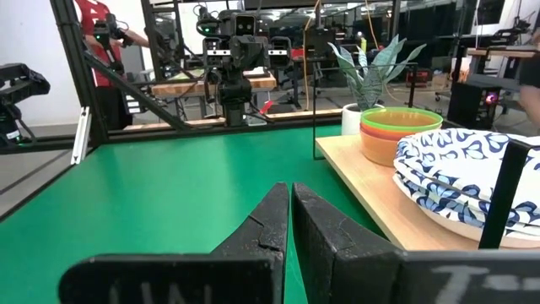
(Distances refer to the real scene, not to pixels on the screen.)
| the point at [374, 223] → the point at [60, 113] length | 4.40 meters. |
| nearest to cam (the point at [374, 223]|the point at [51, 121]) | The point at [374, 223]. |
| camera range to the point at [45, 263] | 0.33 meters. |
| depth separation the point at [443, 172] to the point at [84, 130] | 0.45 meters. |
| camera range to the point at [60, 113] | 3.61 meters. |
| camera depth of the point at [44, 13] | 3.22 meters. |
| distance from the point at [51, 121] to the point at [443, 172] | 4.58 meters. |
